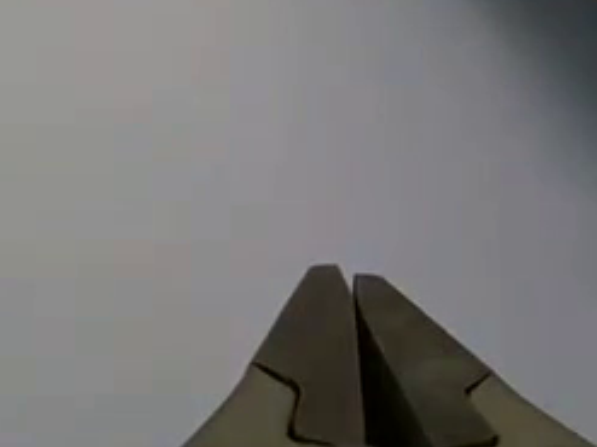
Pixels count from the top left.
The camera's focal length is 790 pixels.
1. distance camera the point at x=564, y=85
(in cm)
Estimated at 20.5 centimeters.
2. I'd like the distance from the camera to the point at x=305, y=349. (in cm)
I'd estimate 7.9 centimeters.
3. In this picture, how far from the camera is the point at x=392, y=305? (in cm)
9.3 centimeters, roughly.
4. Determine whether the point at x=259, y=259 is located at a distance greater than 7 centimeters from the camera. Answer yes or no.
Yes.
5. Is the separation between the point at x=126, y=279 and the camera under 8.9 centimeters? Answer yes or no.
No.
